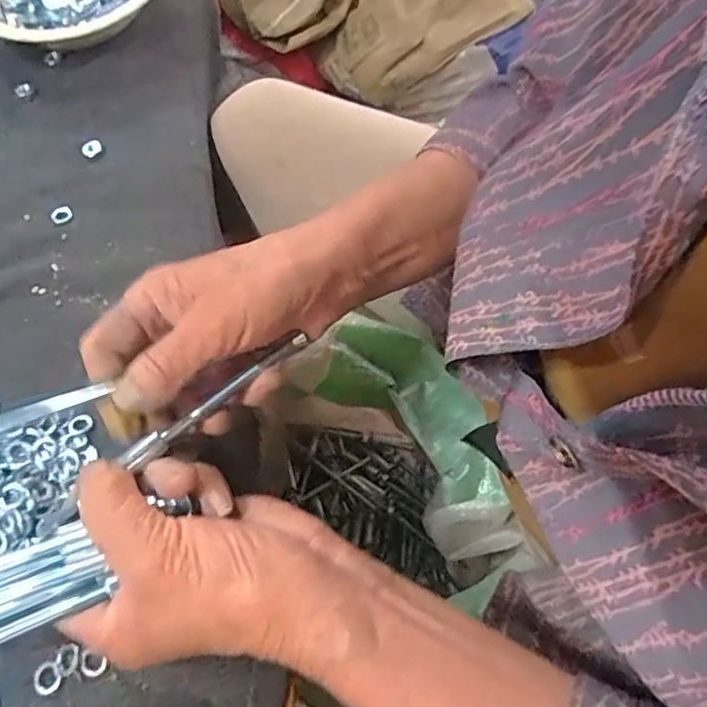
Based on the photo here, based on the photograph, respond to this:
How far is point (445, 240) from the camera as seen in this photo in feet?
1.12

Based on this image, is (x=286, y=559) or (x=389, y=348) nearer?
(x=286, y=559)

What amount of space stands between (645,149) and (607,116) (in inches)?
0.75

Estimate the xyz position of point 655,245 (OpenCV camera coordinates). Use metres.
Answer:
(0.099, -0.036, 0.210)

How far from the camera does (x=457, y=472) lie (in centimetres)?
46.3

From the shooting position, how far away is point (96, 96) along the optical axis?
47.4cm

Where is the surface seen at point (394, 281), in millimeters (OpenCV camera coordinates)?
(21, -39, 333)

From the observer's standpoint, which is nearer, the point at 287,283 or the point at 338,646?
the point at 338,646

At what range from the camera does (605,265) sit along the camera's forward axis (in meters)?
0.26

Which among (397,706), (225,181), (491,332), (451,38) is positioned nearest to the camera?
(397,706)

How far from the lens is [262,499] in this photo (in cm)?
28.0

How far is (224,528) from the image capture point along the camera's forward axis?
0.24m

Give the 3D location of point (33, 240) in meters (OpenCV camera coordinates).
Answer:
(-0.217, -0.076, 0.407)

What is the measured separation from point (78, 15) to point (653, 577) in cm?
55.3

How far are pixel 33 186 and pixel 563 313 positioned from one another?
37.2cm

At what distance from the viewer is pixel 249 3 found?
2.193 feet

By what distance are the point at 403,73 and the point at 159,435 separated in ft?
1.96

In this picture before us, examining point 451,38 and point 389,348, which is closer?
point 389,348

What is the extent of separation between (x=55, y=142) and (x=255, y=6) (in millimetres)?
340

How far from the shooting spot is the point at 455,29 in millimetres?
721

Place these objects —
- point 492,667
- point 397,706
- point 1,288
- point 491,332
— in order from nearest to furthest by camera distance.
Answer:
1. point 397,706
2. point 492,667
3. point 491,332
4. point 1,288

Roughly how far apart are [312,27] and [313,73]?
6.3 centimetres

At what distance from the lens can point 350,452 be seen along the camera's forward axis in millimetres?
693
